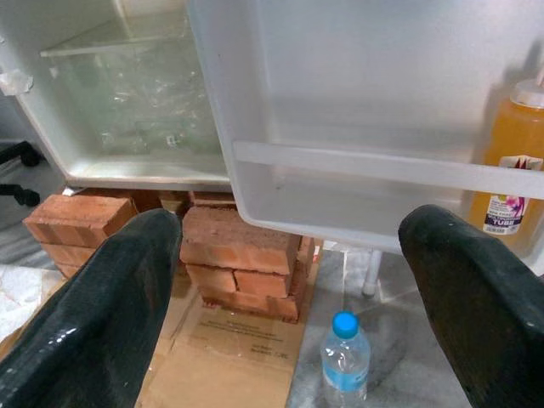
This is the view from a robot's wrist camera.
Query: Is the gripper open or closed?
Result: The gripper is open, with its two dark fingers spread apart.
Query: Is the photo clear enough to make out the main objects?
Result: Yes, the main objects are easy to make out, though the image is a little soft and grainy.
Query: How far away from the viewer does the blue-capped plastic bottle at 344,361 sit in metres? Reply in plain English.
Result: The blue-capped plastic bottle at 344,361 is at a depth of 0.453 meters.
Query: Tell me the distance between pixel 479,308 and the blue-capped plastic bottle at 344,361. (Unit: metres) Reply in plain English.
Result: The vector from pixel 479,308 to the blue-capped plastic bottle at 344,361 has a length of 0.436 meters.
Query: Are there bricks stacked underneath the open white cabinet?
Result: Yes, reddish bricks are stacked underneath it.
